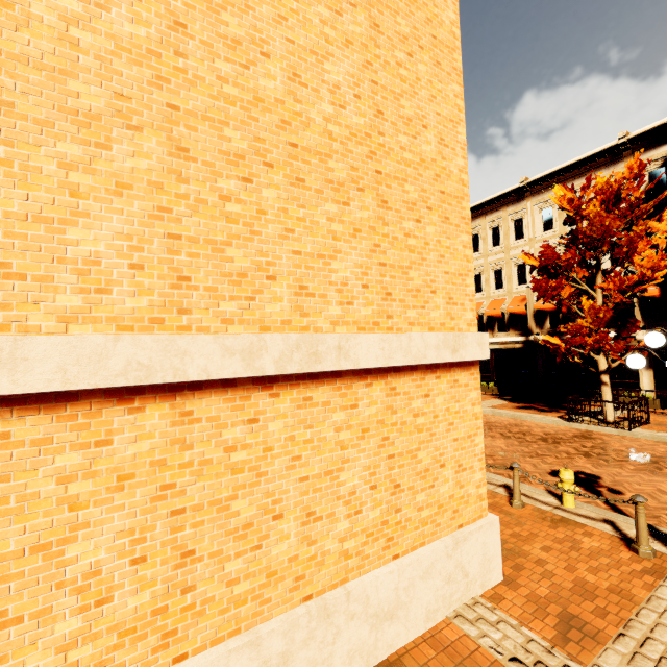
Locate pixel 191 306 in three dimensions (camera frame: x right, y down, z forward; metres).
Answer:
(-1.24, -0.23, 2.90)

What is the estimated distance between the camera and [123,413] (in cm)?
260

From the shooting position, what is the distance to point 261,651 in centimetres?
293

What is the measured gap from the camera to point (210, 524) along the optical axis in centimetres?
288

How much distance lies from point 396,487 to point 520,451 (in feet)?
28.6

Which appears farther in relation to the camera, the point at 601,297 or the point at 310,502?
the point at 601,297

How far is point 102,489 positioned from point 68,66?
3.23 m

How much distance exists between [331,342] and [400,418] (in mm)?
1384

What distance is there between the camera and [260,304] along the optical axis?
10.6 feet

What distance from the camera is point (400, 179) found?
4324 mm

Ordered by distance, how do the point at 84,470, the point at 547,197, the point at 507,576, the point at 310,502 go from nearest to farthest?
the point at 84,470 → the point at 310,502 → the point at 507,576 → the point at 547,197

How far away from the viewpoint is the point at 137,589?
2.57m

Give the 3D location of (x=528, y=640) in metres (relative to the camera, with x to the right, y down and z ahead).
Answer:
(2.19, 3.44, 3.74)

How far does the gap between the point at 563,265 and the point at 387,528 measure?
14.5 meters

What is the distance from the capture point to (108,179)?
8.67 feet

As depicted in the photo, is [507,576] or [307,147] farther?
[507,576]

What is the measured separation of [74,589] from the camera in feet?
7.81

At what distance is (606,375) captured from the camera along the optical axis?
13281 millimetres

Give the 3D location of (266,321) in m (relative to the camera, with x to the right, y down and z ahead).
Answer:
(-0.66, -0.12, 3.25)

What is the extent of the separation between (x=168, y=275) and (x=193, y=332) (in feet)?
1.72

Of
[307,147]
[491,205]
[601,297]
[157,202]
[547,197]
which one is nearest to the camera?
[157,202]

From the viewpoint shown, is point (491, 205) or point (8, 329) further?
point (491, 205)

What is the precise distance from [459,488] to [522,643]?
1.62m
